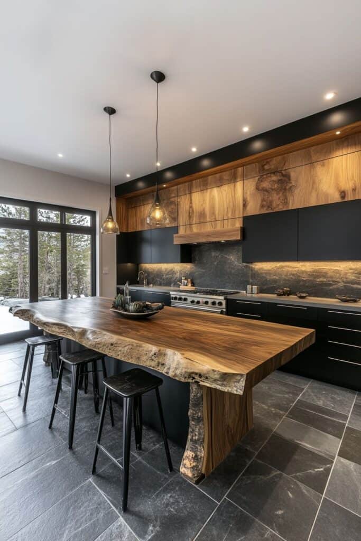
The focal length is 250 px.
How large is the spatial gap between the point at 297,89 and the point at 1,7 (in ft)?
8.22

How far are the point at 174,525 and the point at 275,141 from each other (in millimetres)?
3755

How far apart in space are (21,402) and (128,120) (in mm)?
3314

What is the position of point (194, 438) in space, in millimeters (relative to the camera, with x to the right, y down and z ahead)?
(81, 960, 1417)

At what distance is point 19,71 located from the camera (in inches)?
89.0

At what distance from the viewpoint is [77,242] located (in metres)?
5.17

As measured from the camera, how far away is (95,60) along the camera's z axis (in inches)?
83.7

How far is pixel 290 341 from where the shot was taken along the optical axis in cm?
151

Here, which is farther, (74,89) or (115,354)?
(74,89)

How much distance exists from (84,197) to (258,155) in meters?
3.45

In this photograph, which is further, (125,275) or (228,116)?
(125,275)

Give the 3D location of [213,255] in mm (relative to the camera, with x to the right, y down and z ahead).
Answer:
(595, -264, 4508)

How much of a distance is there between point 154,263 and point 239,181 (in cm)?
256

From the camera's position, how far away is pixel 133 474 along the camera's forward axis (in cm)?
159

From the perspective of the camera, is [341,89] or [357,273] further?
[357,273]

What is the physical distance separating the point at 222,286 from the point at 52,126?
3.39 meters

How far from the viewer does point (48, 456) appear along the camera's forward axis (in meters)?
1.75

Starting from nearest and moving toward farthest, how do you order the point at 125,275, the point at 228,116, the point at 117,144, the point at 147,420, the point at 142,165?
1. the point at 147,420
2. the point at 228,116
3. the point at 117,144
4. the point at 142,165
5. the point at 125,275

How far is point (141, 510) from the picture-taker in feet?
4.44

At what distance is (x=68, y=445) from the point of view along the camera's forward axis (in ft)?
6.06

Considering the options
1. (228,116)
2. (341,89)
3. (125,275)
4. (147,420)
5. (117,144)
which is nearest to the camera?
(147,420)

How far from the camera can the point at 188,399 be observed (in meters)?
1.71

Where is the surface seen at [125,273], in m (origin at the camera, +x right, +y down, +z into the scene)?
(-1.29, 0.07, 5.76)
